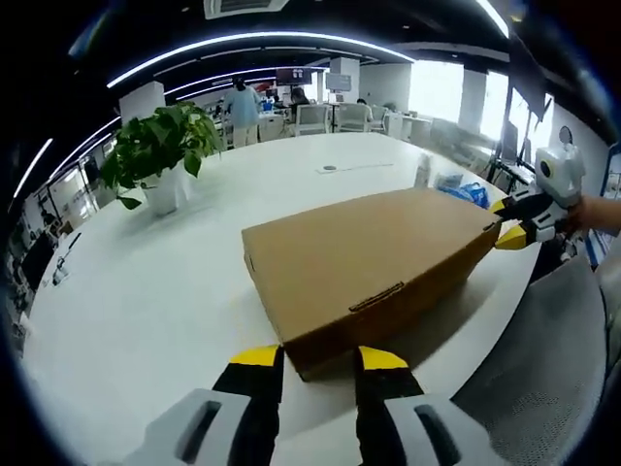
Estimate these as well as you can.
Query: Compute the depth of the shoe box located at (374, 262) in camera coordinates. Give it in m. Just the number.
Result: 0.135
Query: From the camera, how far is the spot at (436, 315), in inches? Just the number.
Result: 9.0
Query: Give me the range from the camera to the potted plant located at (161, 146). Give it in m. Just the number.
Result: 0.302
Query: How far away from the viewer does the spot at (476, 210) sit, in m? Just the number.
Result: 0.199
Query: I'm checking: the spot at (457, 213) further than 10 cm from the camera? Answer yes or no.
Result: yes
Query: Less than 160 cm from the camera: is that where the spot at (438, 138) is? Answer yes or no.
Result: no
